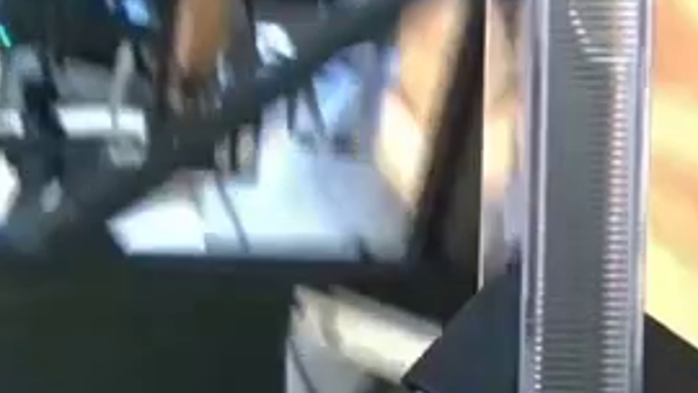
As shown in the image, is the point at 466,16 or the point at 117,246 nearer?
the point at 117,246

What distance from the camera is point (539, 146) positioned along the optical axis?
0.222ft

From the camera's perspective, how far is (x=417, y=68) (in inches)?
22.74

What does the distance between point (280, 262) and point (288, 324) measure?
0.032 meters

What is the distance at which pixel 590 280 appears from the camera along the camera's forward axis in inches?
2.65

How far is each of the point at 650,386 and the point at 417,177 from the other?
48.8cm

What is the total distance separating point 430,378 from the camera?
0.248 ft

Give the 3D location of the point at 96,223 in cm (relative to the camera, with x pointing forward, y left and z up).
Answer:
(39.8, 11.1, -1.2)

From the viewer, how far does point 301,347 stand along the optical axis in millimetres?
443

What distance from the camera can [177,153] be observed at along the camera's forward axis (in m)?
0.406

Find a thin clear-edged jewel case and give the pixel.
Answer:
(580, 78)

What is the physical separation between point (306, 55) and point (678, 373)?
1.143 feet

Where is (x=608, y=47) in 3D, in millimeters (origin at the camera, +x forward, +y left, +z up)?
(67, -21, 12)

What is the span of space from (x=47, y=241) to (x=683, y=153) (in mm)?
278

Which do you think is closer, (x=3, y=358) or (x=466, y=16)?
(x=3, y=358)

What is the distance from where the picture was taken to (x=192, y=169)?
40.9 cm

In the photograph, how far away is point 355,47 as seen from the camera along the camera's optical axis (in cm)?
41.5
